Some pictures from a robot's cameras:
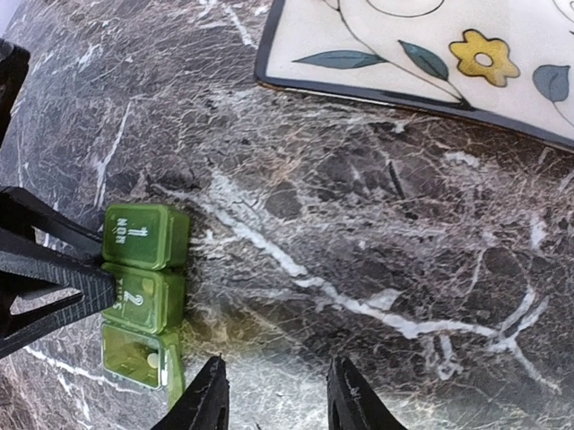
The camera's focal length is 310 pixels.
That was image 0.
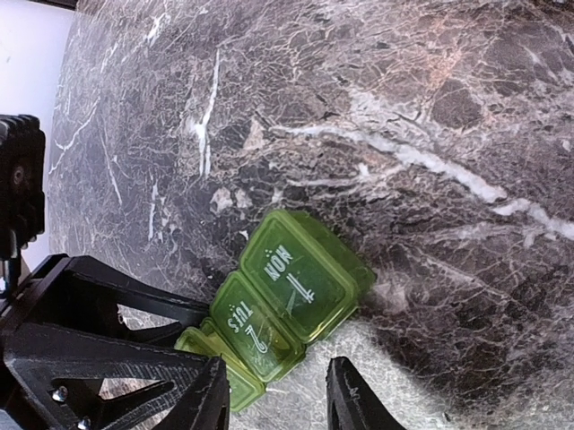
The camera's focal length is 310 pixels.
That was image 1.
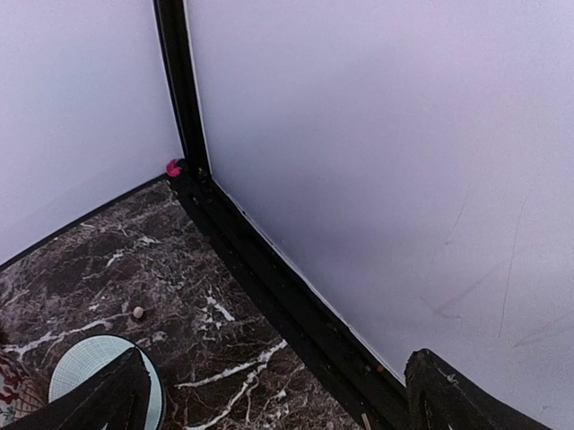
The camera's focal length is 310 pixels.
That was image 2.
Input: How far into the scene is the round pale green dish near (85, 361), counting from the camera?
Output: 216 mm
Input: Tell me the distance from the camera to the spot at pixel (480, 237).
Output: 147 mm
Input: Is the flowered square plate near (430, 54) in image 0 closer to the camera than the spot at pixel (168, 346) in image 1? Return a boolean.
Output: true
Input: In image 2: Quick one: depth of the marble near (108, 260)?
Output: 342 mm
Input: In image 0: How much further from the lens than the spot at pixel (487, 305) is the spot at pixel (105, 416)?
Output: 51 mm
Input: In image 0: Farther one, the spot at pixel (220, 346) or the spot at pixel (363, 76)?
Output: the spot at pixel (220, 346)
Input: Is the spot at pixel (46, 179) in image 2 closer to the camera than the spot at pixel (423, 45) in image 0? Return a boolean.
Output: false
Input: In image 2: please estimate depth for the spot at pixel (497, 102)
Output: 108 mm
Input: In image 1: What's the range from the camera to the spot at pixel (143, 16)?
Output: 212 mm
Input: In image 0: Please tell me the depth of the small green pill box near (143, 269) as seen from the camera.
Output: 125 mm
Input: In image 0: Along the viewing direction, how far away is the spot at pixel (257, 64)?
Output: 126 mm
